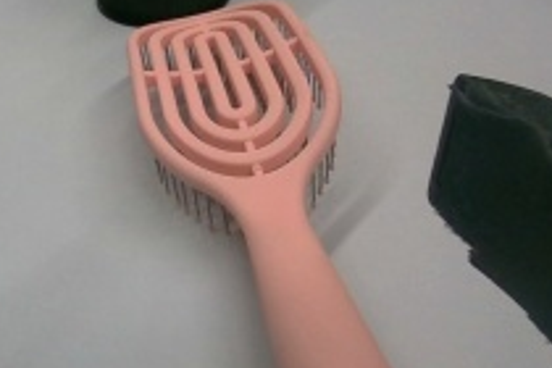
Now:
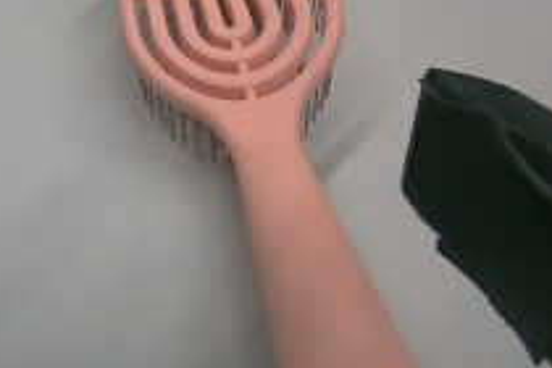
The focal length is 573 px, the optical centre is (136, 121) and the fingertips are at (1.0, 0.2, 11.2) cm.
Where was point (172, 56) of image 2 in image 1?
[183, 137]
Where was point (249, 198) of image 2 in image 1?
[259, 267]
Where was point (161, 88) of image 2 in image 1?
[174, 166]
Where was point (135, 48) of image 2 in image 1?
[148, 130]
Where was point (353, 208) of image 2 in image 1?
[360, 276]
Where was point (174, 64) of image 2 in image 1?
[185, 144]
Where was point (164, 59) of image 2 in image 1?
[176, 140]
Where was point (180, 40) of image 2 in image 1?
[190, 122]
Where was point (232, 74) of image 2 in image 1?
[240, 153]
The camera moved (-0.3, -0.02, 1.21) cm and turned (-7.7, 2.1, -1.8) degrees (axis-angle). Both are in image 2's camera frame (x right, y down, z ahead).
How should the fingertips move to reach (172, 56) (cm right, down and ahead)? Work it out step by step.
Same point in image 1: (183, 137)
Lens distortion: small
With the camera's turn undone = (183, 137) rotated by (7.7, -2.1, 1.8) degrees = (163, 61)
Disparity in x = 163 - 172 = -9 px, too small to triangulate
Depth by eye ≈ 18.5 cm
Right of the camera = (x - centre x) · depth / focal length = (172 - 136) · 18.5 / 573 = 1.2 cm
Down from the camera = (y - centre y) · depth / focal length = (56 - 121) · 18.5 / 573 = -2.1 cm
From the fingertips = (right, down, depth) - fingertips = (1.2, -2.1, 18.5) - (1.0, 0.2, 11.2) = (0.2, -2.3, 7.3) cm
Between the fingers? no
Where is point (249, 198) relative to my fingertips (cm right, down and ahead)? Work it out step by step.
Same point in image 1: (259, 267)
Lens distortion: small
With the camera's turn undone = (259, 267) rotated by (7.7, -2.1, 1.8) degrees = (231, 190)
Disparity in x = 231 - 249 = -18 px
Pixels from centre = 231 - 136 = 95 px
Depth = (focal length · move right - pixels from centre · move ahead) / disparity = (573 · (-0.3) - 95 · 1.21) / (-18) = (-171.9 - 114.95) / (-18) = -286.85 / (-18) = 15.9 cm
Right of the camera = (x - centre x) · depth / focal length = (249 - 136) · 15.9 / 573 = 3.1 cm
Down from the camera = (y - centre y) · depth / focal length = (198 - 121) · 15.9 / 573 = 2.1 cm
From the fingertips = (right, down, depth) - fingertips = (3.1, 2.1, 15.9) - (1.0, 0.2, 11.2) = (2.1, 1.9, 4.7) cm
Between the fingers? no
